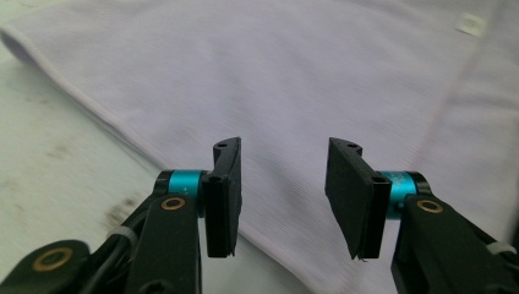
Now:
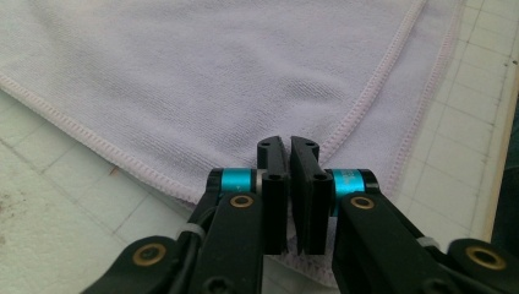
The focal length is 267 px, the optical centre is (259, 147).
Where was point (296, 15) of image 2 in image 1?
[338, 70]
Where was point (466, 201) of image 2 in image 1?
hidden
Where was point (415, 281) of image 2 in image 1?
on the gripper
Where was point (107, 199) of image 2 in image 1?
hidden
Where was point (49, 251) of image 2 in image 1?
hidden
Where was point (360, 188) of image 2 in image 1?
on the gripper
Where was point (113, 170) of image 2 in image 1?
hidden
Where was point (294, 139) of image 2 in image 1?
on the gripper
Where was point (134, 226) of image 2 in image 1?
hidden
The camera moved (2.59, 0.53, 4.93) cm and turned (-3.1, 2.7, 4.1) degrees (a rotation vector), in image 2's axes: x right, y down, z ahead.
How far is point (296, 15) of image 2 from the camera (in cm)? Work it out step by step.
In image 1: (338, 70)
Lens distortion: small
Without the rotation = (338, 70) rotated by (3.1, -2.7, -4.1) degrees = (320, 50)
Shift in y = 50 − 15 = 35 px
Pixels from centre = 50 − 147 = -97 px
Depth = (focal length × move down − pixels from centre × move ahead) / shift = (267 × 0.53 − (-97) × 4.93) / 35 = (141.51 − (-478.21)) / 35 = 619.72 / 35 = 17.7 cm
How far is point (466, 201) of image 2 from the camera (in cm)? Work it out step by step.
In image 1: hidden, so can't triangulate
Estimated depth ≈ 11.2 cm
